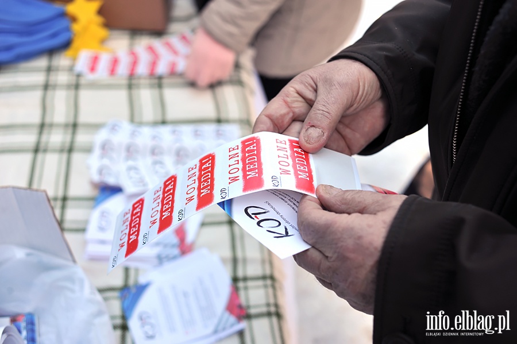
Operator: I want to know how far the white paper leaflet @ (x=232, y=184) is from the camera. In inches, please. No need to be exact. Just the number.
Robot: 19
